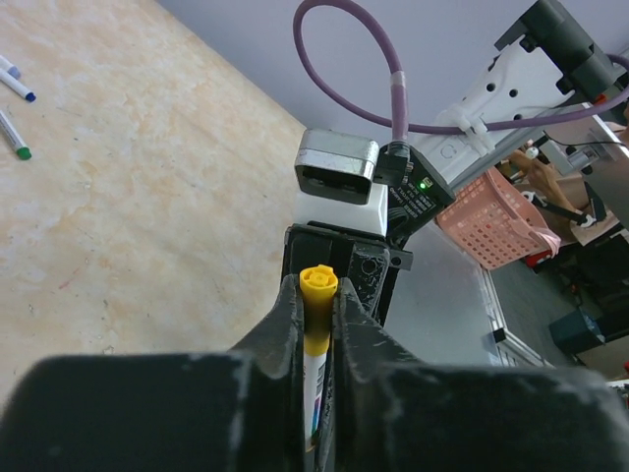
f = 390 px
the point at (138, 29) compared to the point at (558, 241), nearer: point at (138, 29)
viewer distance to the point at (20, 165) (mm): 348
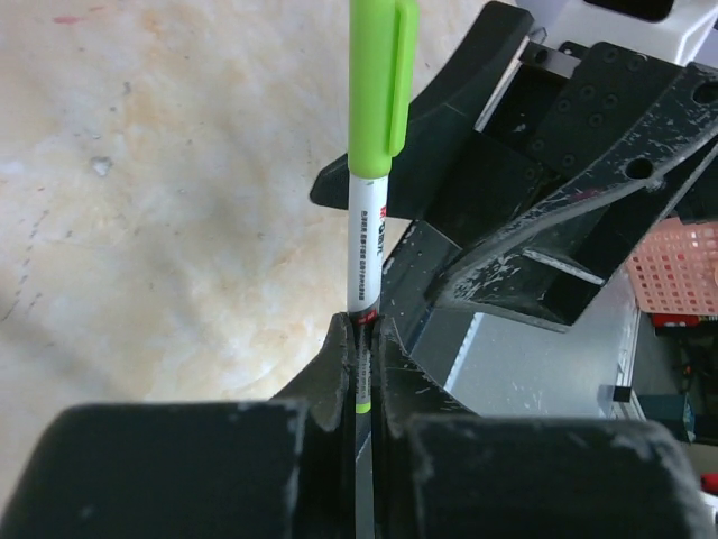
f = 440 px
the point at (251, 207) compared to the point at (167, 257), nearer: point at (167, 257)
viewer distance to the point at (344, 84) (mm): 332
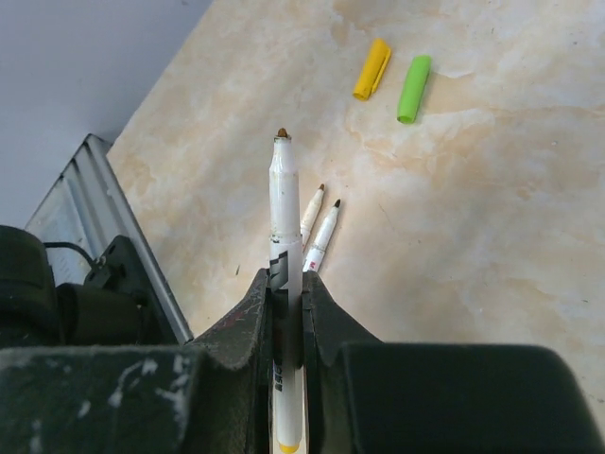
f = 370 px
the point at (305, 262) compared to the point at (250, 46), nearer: point at (305, 262)
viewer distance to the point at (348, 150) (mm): 252
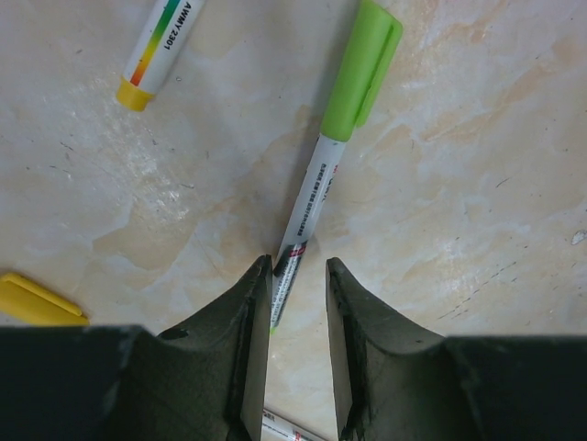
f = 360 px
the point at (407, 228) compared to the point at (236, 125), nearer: point at (236, 125)
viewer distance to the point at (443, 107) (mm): 129
